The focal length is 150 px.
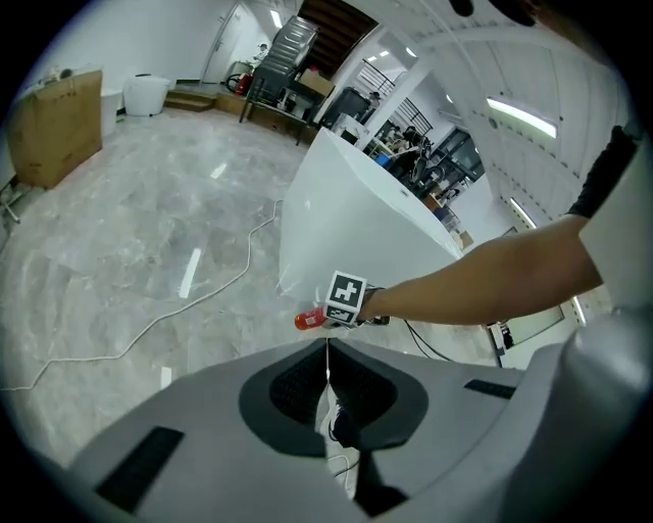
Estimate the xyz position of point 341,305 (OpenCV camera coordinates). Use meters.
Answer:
(0.030, 0.074, 0.264)

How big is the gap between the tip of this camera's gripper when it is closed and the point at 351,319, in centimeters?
19.0

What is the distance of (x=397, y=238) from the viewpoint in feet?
1.376

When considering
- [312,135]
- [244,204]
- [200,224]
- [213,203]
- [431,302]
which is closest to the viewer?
[431,302]

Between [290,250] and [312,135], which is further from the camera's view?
[312,135]

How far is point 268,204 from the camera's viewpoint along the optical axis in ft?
3.141

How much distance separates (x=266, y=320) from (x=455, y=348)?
6.822ft

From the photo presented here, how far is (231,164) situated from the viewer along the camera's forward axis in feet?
3.221

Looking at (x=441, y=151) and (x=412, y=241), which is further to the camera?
(x=441, y=151)

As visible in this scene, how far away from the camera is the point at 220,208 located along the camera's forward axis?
73.6cm

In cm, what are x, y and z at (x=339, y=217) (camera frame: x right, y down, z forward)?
(3.9, -12.0, 38.7)

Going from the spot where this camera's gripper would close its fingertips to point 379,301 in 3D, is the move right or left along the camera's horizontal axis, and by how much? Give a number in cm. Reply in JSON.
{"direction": "right", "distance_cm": 9.8}

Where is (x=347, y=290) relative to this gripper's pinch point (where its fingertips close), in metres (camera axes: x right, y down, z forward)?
(0.034, -0.005, 0.165)

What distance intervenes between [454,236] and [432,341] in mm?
5125

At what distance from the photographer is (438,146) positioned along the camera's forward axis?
573.4cm

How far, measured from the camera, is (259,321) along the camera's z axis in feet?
1.849

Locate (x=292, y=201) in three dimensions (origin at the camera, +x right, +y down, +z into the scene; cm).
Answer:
(-17.6, -34.2, 80.7)

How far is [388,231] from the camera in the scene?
38.9 centimetres

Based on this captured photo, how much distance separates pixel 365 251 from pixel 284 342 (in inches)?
18.36

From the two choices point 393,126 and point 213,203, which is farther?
point 393,126

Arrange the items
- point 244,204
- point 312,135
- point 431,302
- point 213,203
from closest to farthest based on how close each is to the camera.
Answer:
1. point 431,302
2. point 213,203
3. point 244,204
4. point 312,135

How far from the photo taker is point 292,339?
0.591 meters

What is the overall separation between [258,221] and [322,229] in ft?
1.854

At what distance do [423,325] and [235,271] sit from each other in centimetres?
153.7

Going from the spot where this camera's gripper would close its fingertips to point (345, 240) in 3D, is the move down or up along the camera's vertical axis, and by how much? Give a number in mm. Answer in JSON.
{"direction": "up", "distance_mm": 118}

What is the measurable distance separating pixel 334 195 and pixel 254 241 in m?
0.521

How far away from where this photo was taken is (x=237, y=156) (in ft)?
3.552
